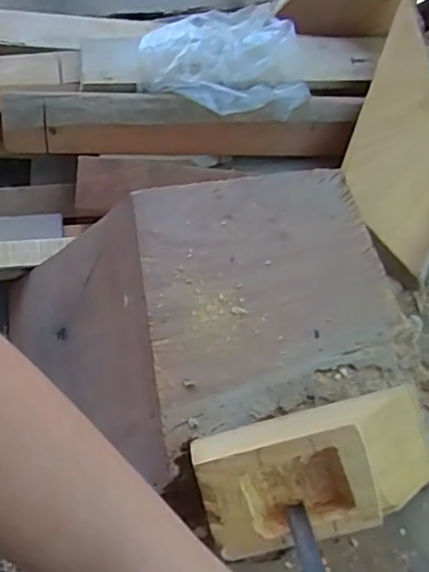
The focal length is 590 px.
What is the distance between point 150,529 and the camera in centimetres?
23.0

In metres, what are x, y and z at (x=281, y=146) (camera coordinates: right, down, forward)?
(0.067, -0.138, 0.601)

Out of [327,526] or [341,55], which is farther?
[341,55]

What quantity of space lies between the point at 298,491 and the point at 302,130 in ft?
1.213

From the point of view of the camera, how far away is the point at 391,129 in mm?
589

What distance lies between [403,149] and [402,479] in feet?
1.151

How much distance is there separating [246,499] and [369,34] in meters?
0.526

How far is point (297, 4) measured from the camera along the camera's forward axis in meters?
0.647

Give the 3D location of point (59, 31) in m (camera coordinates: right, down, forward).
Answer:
(-0.169, -0.276, 0.659)

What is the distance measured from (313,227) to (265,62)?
21.8 centimetres

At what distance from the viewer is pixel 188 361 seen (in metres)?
0.407

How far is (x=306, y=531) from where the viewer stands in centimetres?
33.7

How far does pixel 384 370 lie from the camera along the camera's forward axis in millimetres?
415

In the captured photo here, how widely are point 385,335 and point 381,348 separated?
0.011 metres

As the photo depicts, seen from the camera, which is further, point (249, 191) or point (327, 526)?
point (249, 191)

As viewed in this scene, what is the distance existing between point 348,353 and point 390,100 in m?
0.300

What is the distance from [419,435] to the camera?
0.364 m

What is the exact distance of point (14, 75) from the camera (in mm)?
620

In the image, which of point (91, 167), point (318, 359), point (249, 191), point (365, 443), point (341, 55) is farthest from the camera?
point (341, 55)

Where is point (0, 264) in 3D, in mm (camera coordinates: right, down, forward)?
(-200, -20, 550)

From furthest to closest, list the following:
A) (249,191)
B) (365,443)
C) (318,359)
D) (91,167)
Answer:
(91,167), (249,191), (318,359), (365,443)

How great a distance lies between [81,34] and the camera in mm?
656
